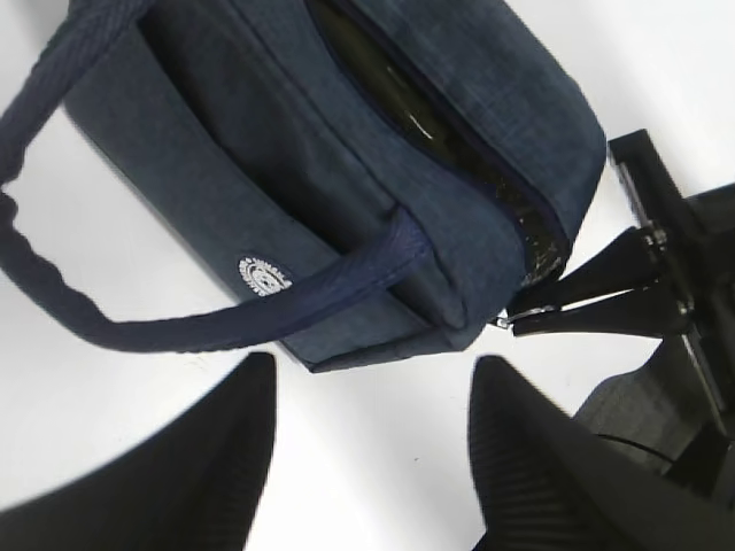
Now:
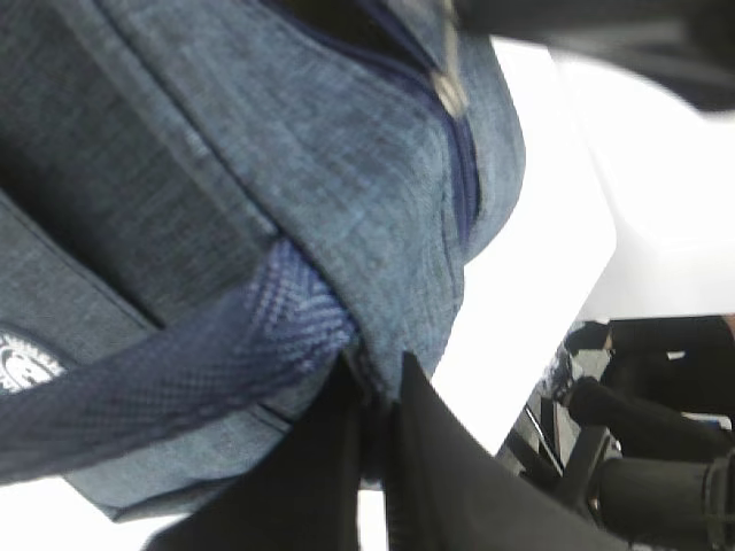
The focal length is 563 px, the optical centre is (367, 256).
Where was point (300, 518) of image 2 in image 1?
on the gripper
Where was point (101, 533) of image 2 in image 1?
[324, 390]
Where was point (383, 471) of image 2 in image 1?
on the gripper
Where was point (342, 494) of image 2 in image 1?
on the gripper
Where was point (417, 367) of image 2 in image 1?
on the gripper
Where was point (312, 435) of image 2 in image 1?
on the gripper
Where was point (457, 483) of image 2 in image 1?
on the gripper
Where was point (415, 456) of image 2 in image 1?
on the gripper
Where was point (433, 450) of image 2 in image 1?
on the gripper
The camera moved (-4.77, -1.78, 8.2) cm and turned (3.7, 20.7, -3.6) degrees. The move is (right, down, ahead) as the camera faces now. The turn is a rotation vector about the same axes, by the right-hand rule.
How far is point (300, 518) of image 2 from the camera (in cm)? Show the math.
Same point in image 1: it moves with the camera, so can't triangulate
Depth ≈ 6.2 cm
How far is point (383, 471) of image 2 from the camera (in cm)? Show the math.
Same point in image 1: it moves with the camera, so can't triangulate
Depth ≈ 10.4 cm
